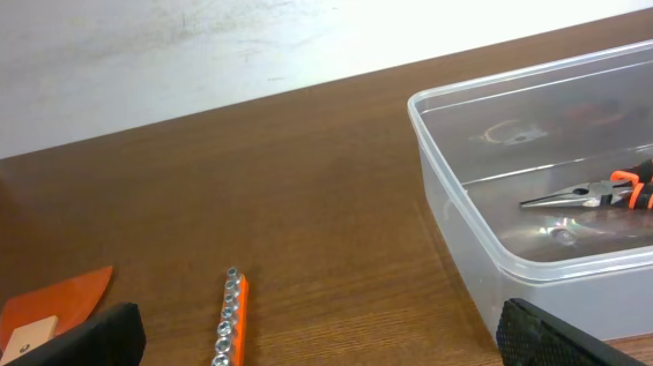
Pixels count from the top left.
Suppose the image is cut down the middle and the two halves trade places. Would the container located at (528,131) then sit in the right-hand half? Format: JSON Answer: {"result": "no"}
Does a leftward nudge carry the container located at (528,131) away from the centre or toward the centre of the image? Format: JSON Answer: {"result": "toward the centre"}
